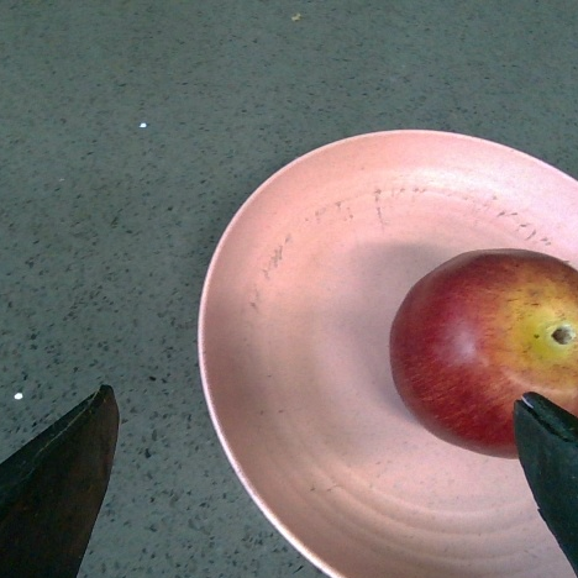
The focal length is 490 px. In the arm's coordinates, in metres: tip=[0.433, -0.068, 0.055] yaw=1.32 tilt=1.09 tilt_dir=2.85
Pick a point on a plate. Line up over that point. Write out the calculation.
Plate: at (394, 509)
Going straight down, the gripper lands at: (262, 494)
Gap right in the image ≈ 0.057 m
Gap up in the image ≈ 0.000 m
Image right, in the arm's axes = (cos(yaw), sin(yaw)) = (cos(1.32), sin(1.32)) = (0.248, 0.969)
Image up, in the arm's axes = (-sin(yaw), cos(yaw)) = (-0.969, 0.248)
Move = gap right * image right + gap up * image up = 0.057 * (0.248, 0.969) + 0.000 * (-0.969, 0.248) = (0.014, 0.055) m
New position = tip + move = (0.433, -0.068) + (0.014, 0.055) = (0.447, -0.013) m
Length of the move = sqrt(0.014^2 + 0.055^2) = 0.057 m
Lined up before moving (within 0.02 m)? 0.057 >= 0.02, so no
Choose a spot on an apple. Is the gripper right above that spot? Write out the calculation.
Apple: at (502, 324)
Going straight down, the gripper lands at: (262, 494)
Gap right in the image ≈ 0.073 m
Gap up in the image ≈ 0.046 m
Image right, in the arm's axes = (cos(yaw), sin(yaw)) = (cos(1.32), sin(1.32)) = (0.248, 0.969)
Image up, in the arm's axes = (-sin(yaw), cos(yaw)) = (-0.969, 0.248)
Move = gap right * image right + gap up * image up = 0.073 * (0.248, 0.969) + 0.046 * (-0.969, 0.248) = (-0.026, 0.082) m
New position = tip + move = (0.433, -0.068) + (-0.026, 0.082) = (0.407, 0.014) m
Length of the move = sqrt((-0.026)^2 + 0.082^2) = 0.086 m
Lined up (within 0.02 m)? 0.086 >= 0.02, so no
